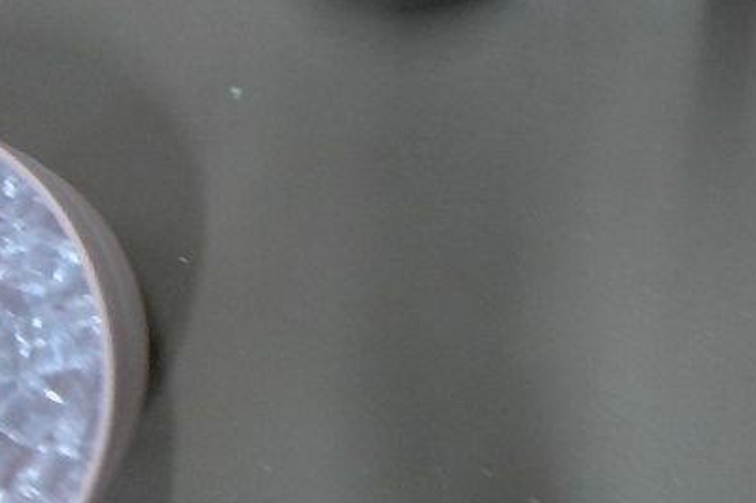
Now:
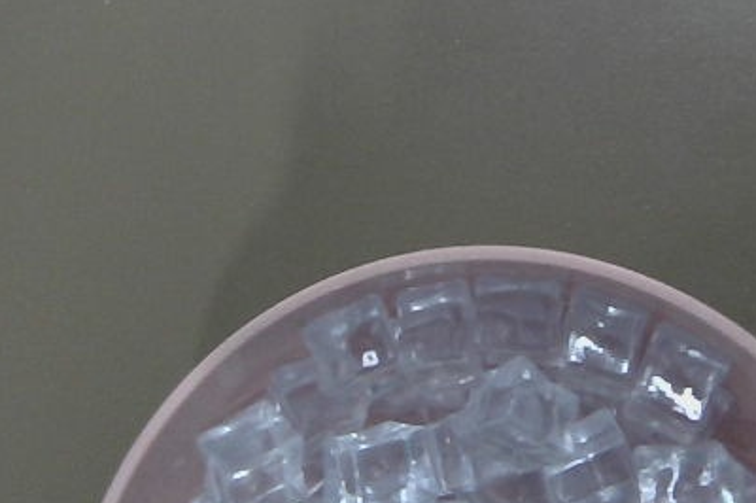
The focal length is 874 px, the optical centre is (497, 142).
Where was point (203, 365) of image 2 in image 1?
out of view
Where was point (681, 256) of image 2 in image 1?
[123, 123]
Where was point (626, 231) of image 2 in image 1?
[86, 107]
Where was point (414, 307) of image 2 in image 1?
out of view
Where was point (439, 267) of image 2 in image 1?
out of view
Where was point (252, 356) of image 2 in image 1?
out of view
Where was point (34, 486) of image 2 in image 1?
out of view
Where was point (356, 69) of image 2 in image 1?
out of view
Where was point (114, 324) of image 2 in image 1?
out of view
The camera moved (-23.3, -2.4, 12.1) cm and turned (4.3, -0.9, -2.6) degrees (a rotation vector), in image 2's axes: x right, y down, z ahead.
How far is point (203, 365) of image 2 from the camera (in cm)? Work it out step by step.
Match in image 1: out of view, so can't triangulate
Depth by eye ≈ 21.1 cm
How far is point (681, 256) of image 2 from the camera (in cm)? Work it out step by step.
Match in image 1: (123, 123)
Lens distortion: small
Without the rotation = (123, 123) rotated by (-4.3, 0.9, 2.6) degrees = (139, 172)
Parallax in x = 139 - 681 = -542 px
Pixels from centre = 139 - 497 = -358 px
Depth = (focal length · move right - pixels from centre · move ahead) / parallax = (874 · (-23.3) - (-358) · 12.1) / (-542) = (-20364.2 - (-4331.8)) / (-542) = -16032.4 / (-542) = 29.6 cm
